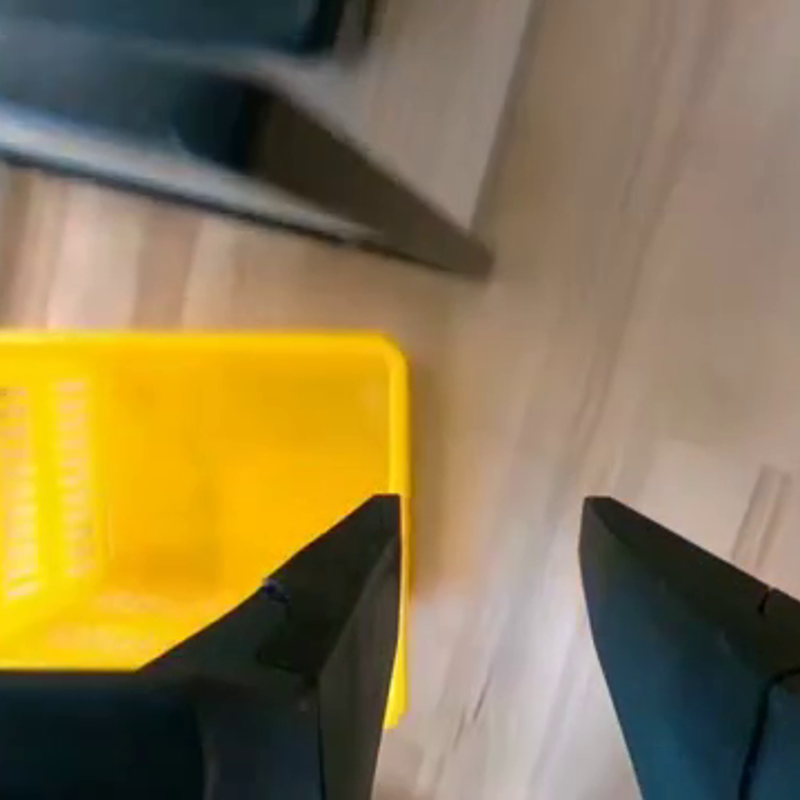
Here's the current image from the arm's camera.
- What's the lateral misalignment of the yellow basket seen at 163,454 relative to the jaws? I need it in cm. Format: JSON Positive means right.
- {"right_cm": -11}
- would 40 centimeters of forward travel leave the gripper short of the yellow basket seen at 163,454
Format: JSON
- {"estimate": false}
